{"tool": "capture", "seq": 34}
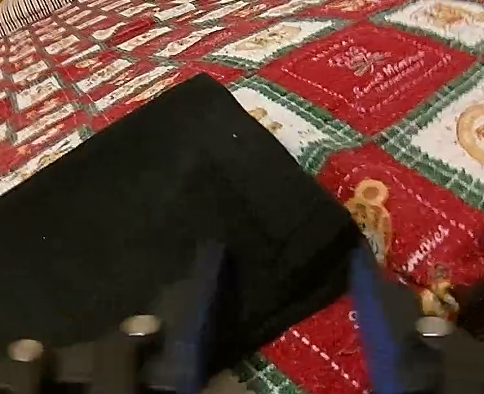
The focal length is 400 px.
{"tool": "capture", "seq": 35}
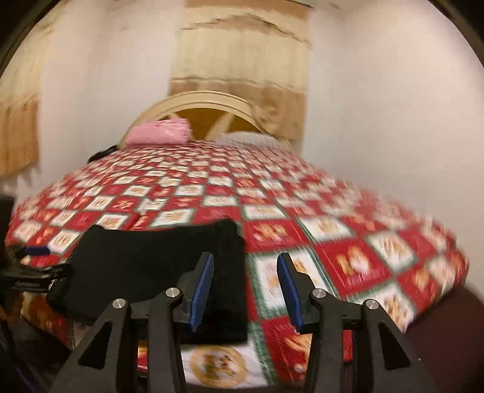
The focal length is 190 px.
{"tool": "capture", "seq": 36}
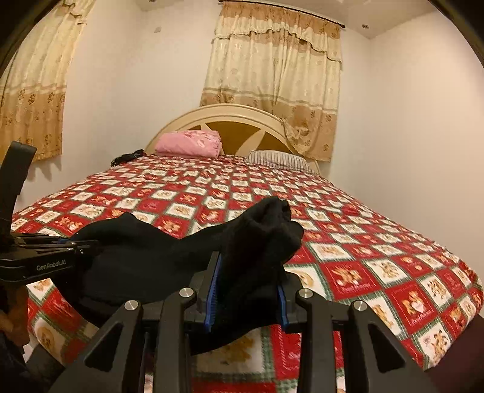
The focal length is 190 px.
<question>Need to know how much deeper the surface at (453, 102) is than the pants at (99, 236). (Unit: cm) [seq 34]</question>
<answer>Approximately 2 cm</answer>
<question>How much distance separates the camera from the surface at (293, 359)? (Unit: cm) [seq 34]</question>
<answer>Approximately 11 cm</answer>
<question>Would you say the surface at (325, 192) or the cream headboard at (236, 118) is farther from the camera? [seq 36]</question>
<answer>The cream headboard at (236, 118)</answer>
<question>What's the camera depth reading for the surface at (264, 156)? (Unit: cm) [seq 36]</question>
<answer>Approximately 161 cm</answer>
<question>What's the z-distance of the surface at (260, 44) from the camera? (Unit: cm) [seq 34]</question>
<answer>Approximately 27 cm</answer>
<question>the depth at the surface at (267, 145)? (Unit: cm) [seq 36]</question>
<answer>Approximately 182 cm</answer>
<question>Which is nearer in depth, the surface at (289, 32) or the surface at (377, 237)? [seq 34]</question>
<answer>The surface at (377, 237)</answer>
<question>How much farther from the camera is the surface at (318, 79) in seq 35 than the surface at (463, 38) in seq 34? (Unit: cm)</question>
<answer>143 cm</answer>
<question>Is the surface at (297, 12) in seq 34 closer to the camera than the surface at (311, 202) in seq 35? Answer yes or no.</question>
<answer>Yes</answer>
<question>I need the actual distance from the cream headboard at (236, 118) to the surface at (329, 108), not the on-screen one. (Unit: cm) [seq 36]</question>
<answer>Approximately 102 cm</answer>
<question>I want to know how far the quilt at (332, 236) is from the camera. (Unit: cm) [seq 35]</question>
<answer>Approximately 27 cm</answer>
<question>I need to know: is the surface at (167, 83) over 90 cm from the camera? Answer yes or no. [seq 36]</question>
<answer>Yes</answer>
